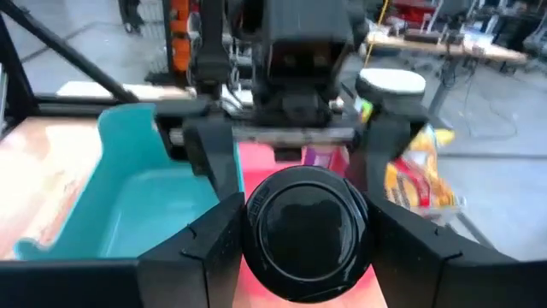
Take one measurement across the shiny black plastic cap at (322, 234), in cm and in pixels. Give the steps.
Physical size ≈ 4.1 cm
Edges: (243, 234), (370, 234)
Size in the image = 370 - 243 = 127 px
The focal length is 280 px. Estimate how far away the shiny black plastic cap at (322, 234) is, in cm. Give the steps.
Distance = focal length * physical size / size in the image = 280 * 4.1 / 127 = 9.0 cm
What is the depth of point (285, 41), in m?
0.147
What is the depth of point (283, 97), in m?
0.183
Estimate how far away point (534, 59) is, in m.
4.458
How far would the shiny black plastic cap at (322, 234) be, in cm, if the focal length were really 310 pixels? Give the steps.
Distance = focal length * physical size / size in the image = 310 * 4.1 / 127 = 10.0 cm
